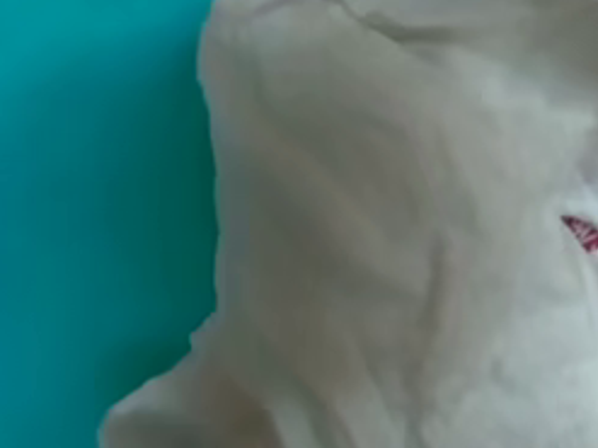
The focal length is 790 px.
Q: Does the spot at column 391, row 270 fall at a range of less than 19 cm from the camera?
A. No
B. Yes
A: B.
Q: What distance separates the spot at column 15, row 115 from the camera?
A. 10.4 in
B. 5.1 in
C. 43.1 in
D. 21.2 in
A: B.
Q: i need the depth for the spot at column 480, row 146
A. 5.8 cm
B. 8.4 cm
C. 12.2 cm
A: B.
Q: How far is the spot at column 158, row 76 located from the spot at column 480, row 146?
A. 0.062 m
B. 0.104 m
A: A.
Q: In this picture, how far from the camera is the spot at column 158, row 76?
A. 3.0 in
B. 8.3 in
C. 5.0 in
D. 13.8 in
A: C.
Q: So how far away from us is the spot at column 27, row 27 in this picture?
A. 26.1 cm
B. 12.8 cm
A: B.
